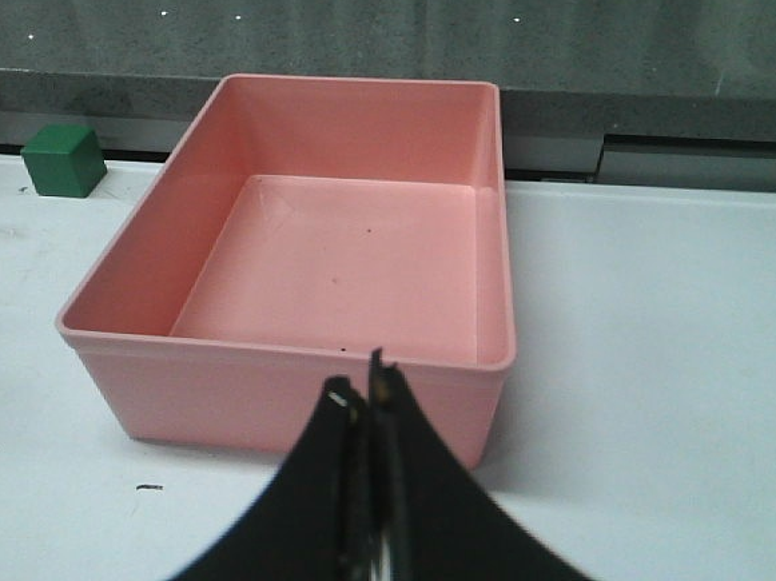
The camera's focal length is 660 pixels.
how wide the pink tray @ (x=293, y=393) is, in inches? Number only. 9.4
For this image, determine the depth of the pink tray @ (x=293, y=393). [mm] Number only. 353
